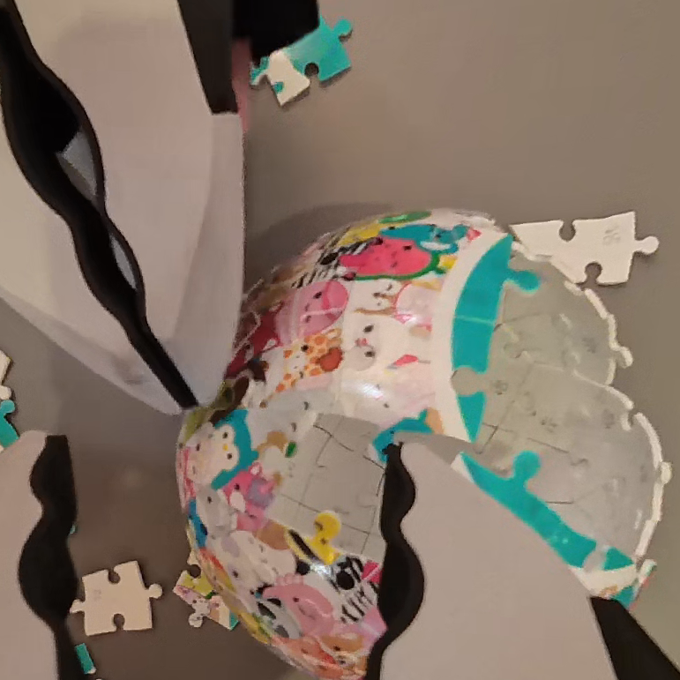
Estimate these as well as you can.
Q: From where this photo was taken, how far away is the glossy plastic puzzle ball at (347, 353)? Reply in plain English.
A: 15.3 cm, roughly.
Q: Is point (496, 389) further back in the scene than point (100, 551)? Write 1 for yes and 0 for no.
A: 0
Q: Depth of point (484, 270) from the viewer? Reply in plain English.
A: 16.3 cm from the camera.
